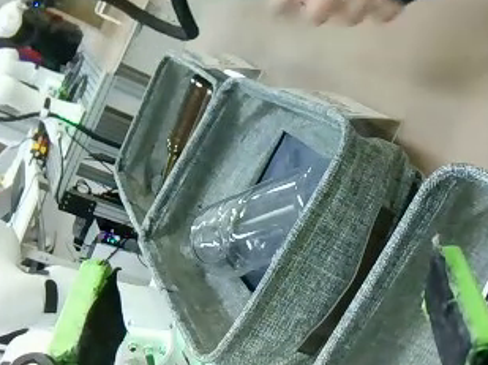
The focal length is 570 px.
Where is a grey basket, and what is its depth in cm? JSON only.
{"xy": [244, 331], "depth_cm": 39.8}
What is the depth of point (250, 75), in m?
0.785
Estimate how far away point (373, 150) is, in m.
0.420
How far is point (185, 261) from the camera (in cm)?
62.0
